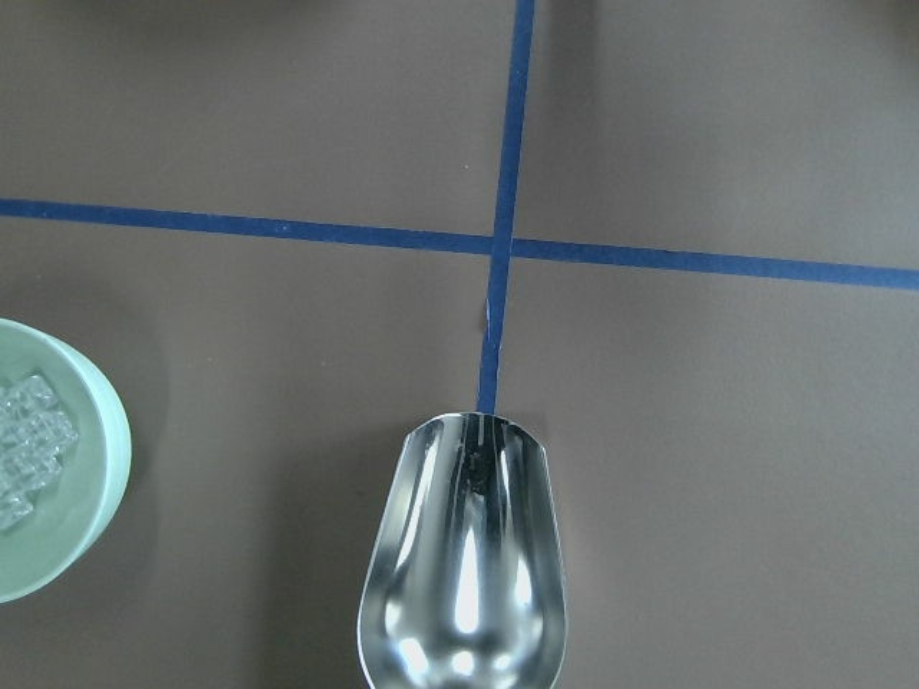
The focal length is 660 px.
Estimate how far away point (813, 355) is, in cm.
34.2
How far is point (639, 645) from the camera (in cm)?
34.2
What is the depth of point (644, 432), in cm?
34.6
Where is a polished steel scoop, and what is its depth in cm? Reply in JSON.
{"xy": [464, 589], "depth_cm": 32.1}
